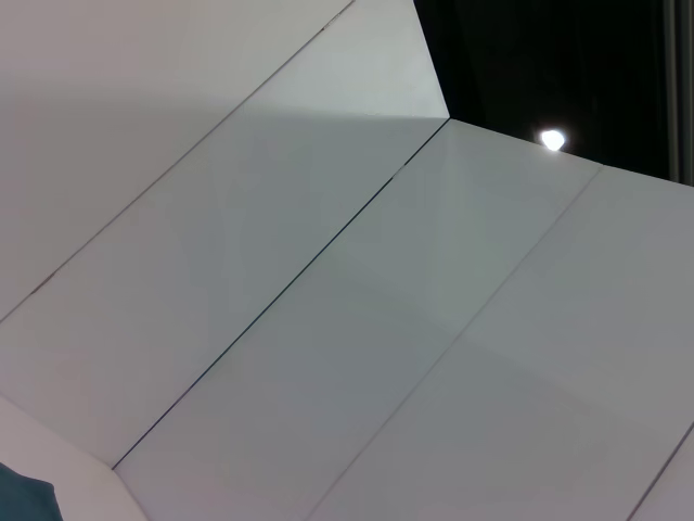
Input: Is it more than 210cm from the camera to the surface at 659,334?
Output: no
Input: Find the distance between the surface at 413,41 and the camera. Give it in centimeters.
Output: Roughly 135cm.
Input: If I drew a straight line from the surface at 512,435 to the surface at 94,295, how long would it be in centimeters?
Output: ~70cm
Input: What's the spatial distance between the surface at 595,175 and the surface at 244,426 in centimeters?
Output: The distance is about 80cm.
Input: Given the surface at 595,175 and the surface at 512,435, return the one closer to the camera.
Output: Going with the surface at 512,435.
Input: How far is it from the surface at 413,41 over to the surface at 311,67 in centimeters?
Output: About 27cm apart.
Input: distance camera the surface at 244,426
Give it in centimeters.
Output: Approximately 119cm.
